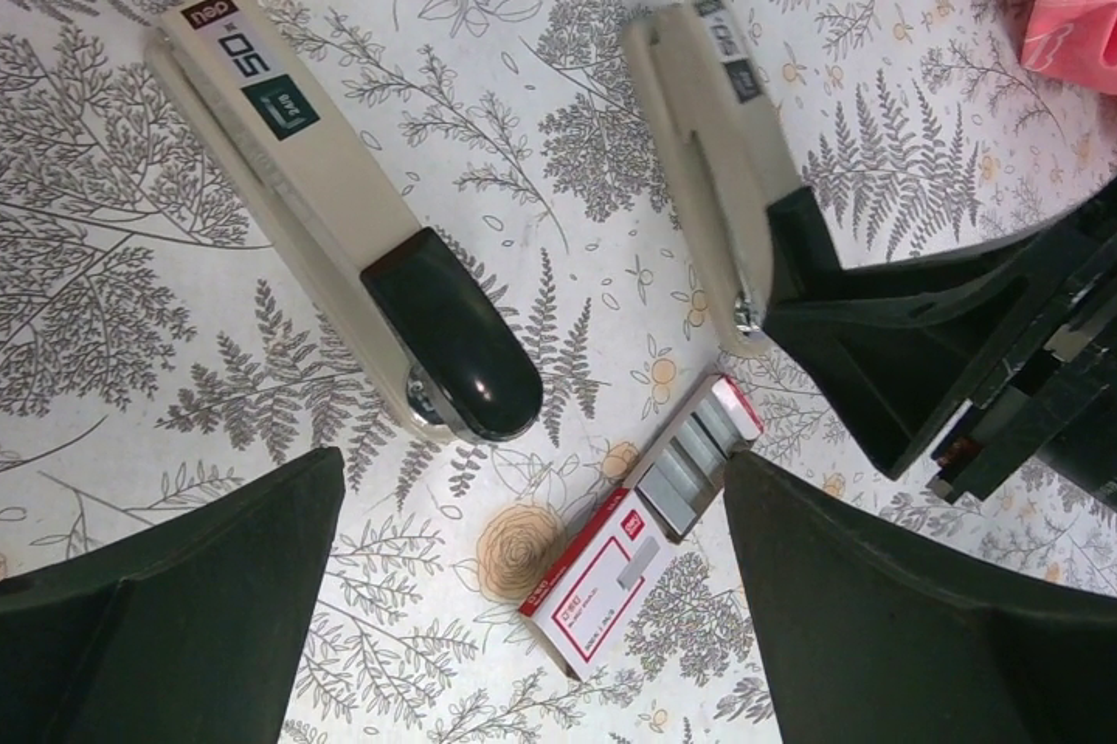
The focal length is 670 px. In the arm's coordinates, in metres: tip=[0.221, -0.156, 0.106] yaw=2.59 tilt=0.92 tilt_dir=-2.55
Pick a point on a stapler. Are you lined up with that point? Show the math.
Stapler: pixel (397, 295)
Spot straight below the gripper: (454, 433)
Offset right in the image ≈ -0.017 m
Offset up in the image ≈ 0.039 m
Image right, in the arm's axes = (cos(yaw), sin(yaw)) = (cos(2.59), sin(2.59)) = (-0.852, 0.524)
Image up, in the arm's axes = (-sin(yaw), cos(yaw)) = (-0.524, -0.852)
Move = offset right · image right + offset up · image up = -0.017 · (-0.852, 0.524) + 0.039 · (-0.524, -0.852) = (-0.006, -0.042) m
Target = tip + move = (0.221, -0.156) + (-0.006, -0.042) = (0.215, -0.198) m
Distance to move = √((-0.006)² + (-0.042)²) = 0.042 m
Lined up (within 0.02 m)? 0.042 ≥ 0.02, so no
